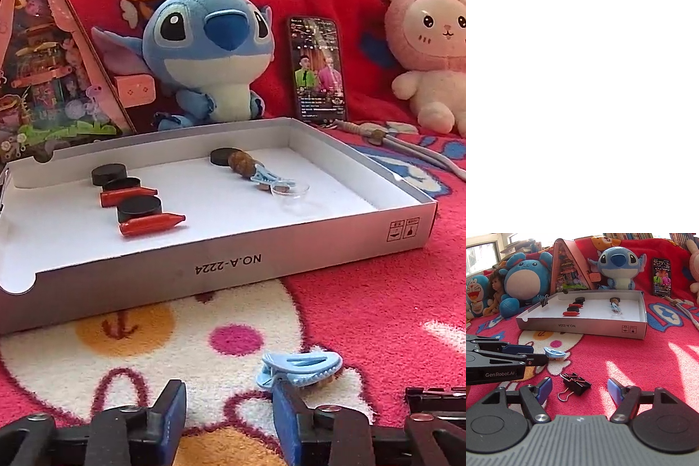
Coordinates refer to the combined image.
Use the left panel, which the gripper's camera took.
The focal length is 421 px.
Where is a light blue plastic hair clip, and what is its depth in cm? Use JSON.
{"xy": [300, 369], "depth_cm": 17.5}
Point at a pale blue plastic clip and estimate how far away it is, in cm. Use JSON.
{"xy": [271, 177], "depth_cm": 33.8}
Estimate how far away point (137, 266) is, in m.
0.207
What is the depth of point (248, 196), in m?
0.335
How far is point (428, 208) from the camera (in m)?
0.253
